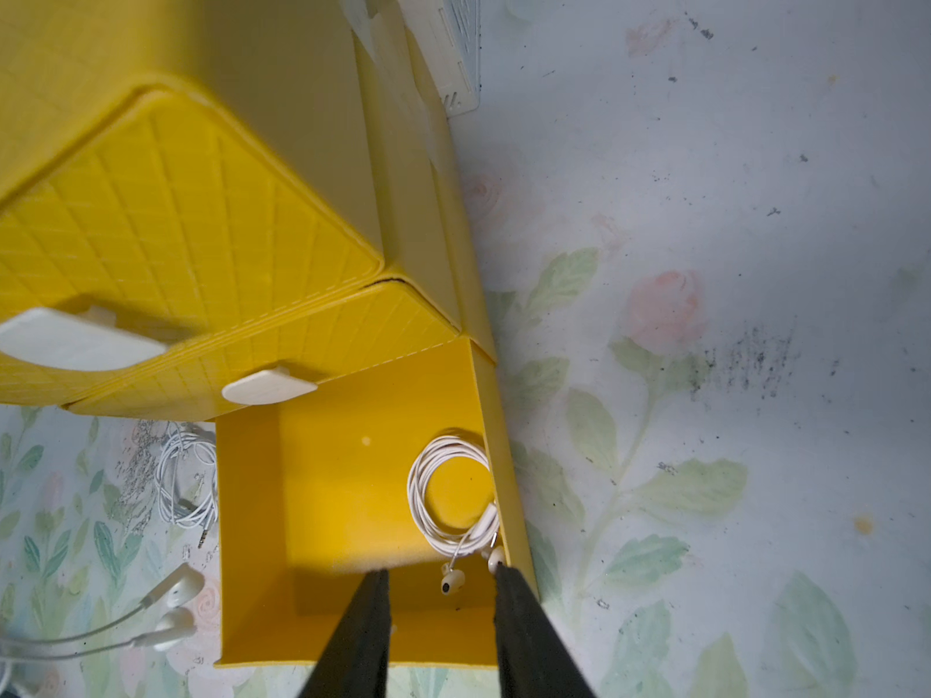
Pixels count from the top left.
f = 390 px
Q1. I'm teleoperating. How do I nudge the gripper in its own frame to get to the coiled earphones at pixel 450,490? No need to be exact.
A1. The TCP reaches the coiled earphones at pixel 450,490 after a tool-frame translation of 1cm to the right, 10cm down and 13cm forward.

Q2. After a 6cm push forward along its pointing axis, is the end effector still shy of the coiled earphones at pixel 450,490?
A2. Yep.

